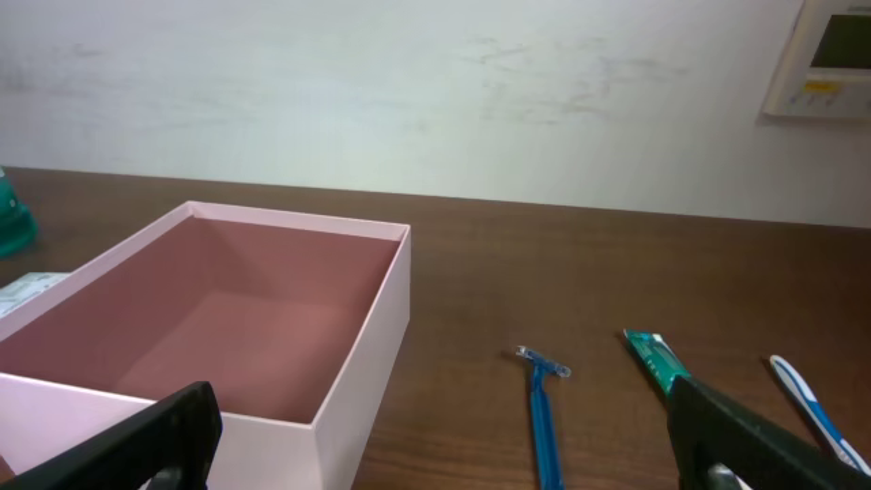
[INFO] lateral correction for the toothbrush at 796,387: right
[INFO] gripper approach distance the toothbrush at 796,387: 17.8 cm
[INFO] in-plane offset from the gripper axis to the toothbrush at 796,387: right 26.7 cm, then down 15.8 cm
